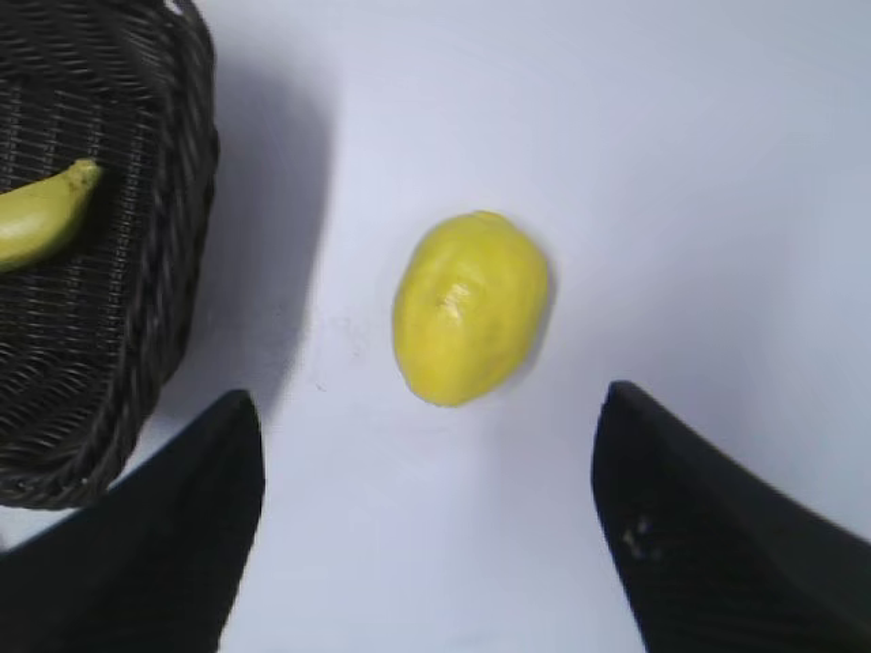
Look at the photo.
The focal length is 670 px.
- lateral move to align with the small round yellow lemon: Right by 1.8 centimeters.
- the small round yellow lemon depth along approach from fingertips: 14.3 centimeters.
